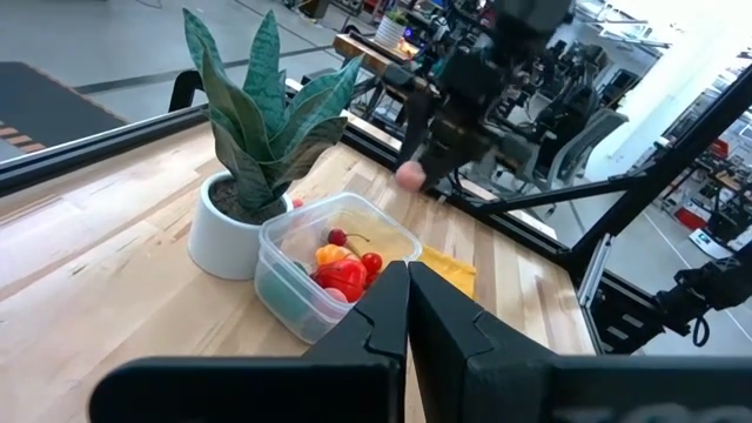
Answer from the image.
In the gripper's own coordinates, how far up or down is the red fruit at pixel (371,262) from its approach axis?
15.6 cm down

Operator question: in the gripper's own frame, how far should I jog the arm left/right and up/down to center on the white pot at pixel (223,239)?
15.9 cm to the left, then 9.1 cm down

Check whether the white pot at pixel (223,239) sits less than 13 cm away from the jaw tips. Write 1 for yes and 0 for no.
0

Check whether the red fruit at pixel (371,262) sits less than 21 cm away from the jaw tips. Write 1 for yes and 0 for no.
0

